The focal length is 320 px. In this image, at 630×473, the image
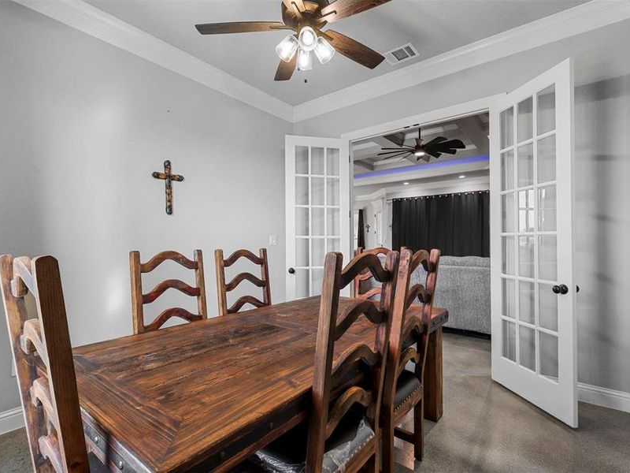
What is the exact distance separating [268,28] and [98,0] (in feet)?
4.32

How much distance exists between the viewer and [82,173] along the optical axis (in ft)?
7.30

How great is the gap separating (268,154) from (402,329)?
9.74 ft

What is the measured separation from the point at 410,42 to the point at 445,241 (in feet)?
21.6

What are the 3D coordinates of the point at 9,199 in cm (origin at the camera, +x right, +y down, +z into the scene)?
(-185, -22, 191)

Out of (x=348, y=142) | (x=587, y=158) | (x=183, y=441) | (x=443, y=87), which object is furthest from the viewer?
(x=348, y=142)

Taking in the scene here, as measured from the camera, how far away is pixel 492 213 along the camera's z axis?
262 centimetres

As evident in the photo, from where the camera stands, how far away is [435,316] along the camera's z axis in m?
1.75

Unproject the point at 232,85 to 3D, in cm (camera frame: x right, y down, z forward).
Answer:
(-84, -154, 326)

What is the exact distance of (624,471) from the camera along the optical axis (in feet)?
5.22

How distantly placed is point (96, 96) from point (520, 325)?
3.51 m

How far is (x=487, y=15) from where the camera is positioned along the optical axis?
2377mm

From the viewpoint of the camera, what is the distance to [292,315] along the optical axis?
1741mm

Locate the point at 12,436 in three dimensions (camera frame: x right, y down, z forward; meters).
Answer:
(-1.76, 1.16, 1.83)

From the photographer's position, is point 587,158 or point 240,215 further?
point 240,215

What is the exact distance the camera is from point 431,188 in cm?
844

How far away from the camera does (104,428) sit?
27.1 inches

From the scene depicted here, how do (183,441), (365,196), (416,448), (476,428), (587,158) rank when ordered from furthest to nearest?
(365,196) → (587,158) → (476,428) → (416,448) → (183,441)

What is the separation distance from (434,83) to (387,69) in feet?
1.52

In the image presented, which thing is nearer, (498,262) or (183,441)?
(183,441)

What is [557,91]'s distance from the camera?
2.07 metres

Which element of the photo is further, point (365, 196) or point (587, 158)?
point (365, 196)

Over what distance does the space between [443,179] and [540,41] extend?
18.2 feet
